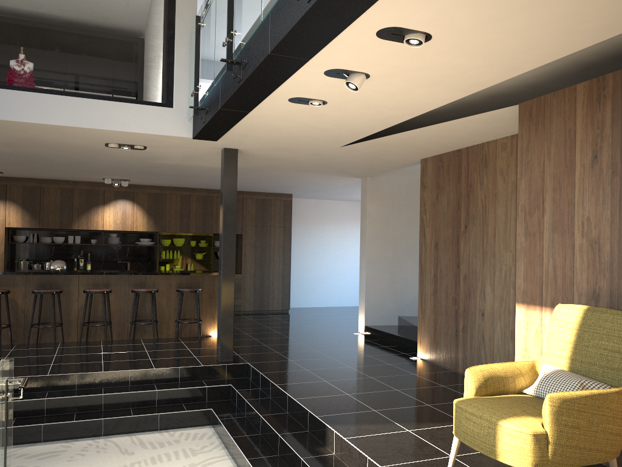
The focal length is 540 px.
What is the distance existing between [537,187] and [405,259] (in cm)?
512

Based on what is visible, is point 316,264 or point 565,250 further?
point 316,264

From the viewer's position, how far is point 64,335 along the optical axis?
312 inches

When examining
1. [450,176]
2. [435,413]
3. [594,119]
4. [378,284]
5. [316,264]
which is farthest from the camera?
[316,264]

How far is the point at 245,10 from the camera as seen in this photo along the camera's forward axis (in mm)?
3799

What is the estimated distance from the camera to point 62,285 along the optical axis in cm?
791

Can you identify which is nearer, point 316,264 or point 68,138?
point 68,138

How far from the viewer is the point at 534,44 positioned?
128 inches

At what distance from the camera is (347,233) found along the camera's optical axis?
45.2 ft

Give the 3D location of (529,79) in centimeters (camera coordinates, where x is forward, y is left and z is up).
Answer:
(488, -198, 146)

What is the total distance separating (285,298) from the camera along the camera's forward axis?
12.2 metres

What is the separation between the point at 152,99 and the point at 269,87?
20.5 meters

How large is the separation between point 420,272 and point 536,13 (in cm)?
476

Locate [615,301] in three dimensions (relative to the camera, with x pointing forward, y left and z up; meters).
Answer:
(3.63, -2.05, -0.41)

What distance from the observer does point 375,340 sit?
865 cm

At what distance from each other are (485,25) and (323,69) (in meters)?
1.17

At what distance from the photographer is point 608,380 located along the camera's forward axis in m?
3.30

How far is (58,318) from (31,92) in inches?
141

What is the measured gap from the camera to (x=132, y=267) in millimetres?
11768

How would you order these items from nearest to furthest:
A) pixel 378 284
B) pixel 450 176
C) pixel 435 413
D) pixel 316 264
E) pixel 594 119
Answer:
pixel 594 119 < pixel 435 413 < pixel 450 176 < pixel 378 284 < pixel 316 264

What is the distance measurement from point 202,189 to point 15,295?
185 inches

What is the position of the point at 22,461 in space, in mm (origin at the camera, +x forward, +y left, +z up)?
(4909, 2627, -2006)
